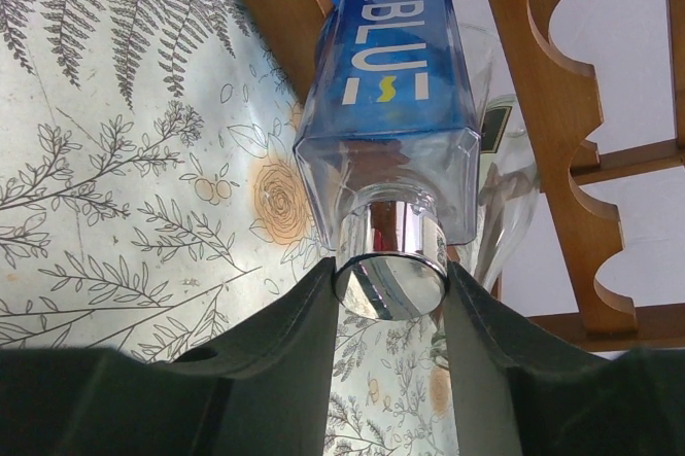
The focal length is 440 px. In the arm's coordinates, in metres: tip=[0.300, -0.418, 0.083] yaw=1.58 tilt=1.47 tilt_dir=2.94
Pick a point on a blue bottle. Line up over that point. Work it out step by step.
Blue bottle: at (386, 142)
Going straight down, the gripper lands at: (222, 295)
Offset right in the image ≈ -0.022 m, ignoring height (the point only appears right of the landing spot because of the viewpoint)
Offset up in the image ≈ 0.035 m
Image right, in the arm's axes = (cos(yaw), sin(yaw)) = (cos(1.58), sin(1.58)) = (-0.009, 1.000)
Image up, in the arm's axes = (-sin(yaw), cos(yaw)) = (-1.000, -0.009)
Move = offset right × image right + offset up × image up = -0.022 × (-0.009, 1.000) + 0.035 × (-1.000, -0.009) = (-0.035, -0.022) m
Goal = tip + move = (0.300, -0.418) + (-0.035, -0.022) = (0.265, -0.440) m
Distance to move = √((-0.035)² + (-0.022)²) = 0.041 m
Lined up before moving (within 0.02 m)? 0.041 ≥ 0.02, so no
